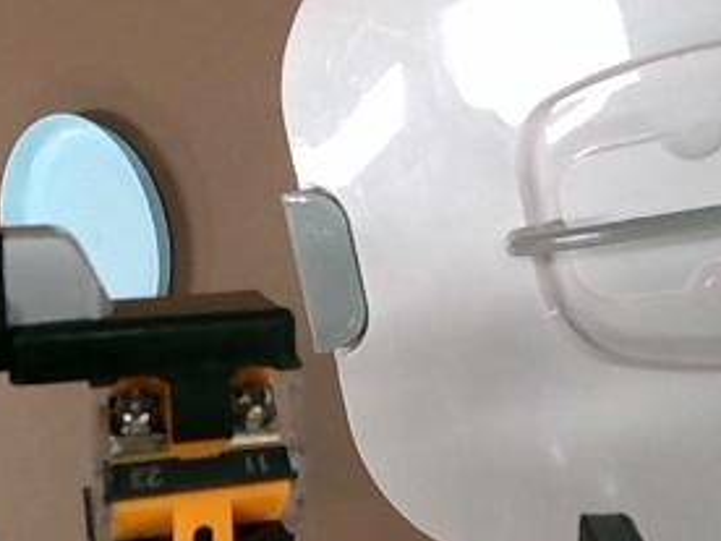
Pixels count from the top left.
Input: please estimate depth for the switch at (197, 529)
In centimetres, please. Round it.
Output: 20 centimetres.
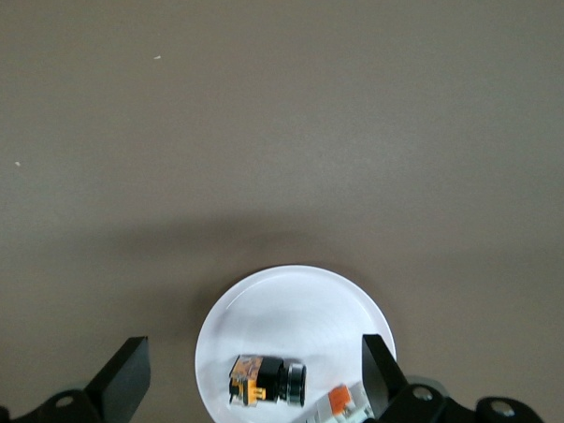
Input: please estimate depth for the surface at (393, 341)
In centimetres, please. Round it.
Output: 34 centimetres.
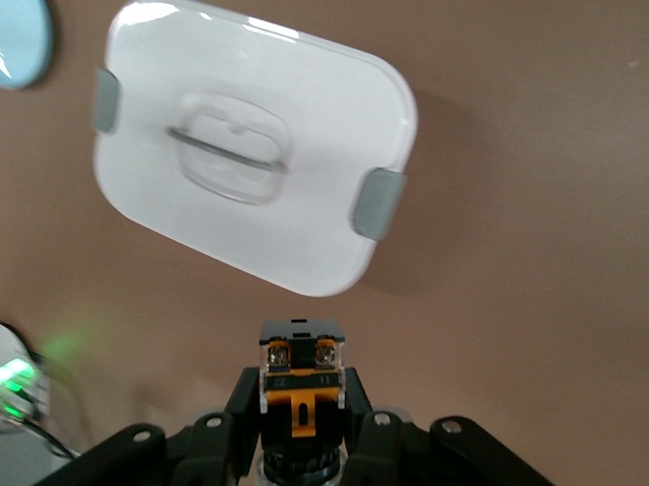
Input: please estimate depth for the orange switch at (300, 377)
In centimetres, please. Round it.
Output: 12 centimetres.
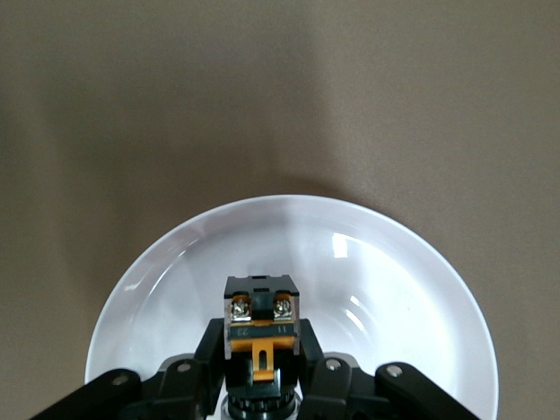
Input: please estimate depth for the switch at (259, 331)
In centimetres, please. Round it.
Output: 13 centimetres.
